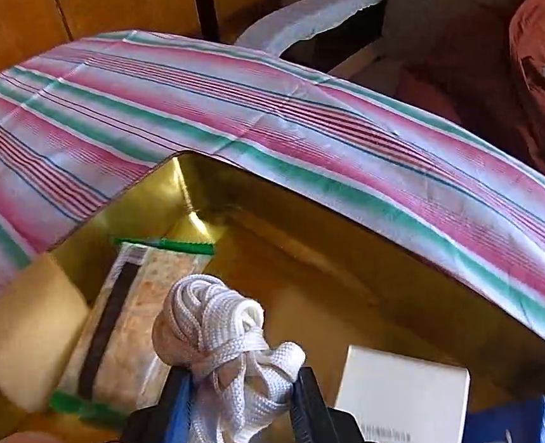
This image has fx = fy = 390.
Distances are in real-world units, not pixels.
| distance the spot at pixel 33,91 to the spot at pixel 365,80 | 62.1cm |
| distance the spot at pixel 205,325 to the spot at pixel 115,171 | 23.8cm |
| distance the spot at pixel 53,442 to the spot at pixel 349,146 | 27.7cm |
